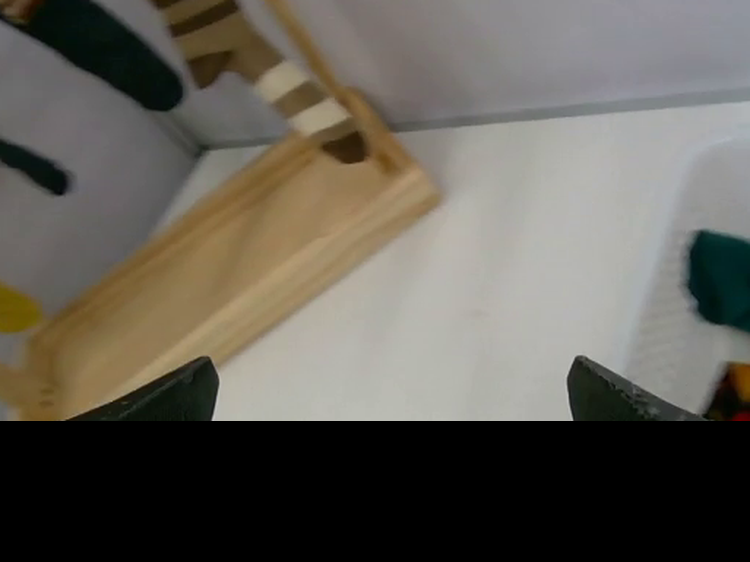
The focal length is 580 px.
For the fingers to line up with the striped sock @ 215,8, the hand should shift 14.4 centimetres left.
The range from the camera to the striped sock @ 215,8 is 44.6 centimetres.
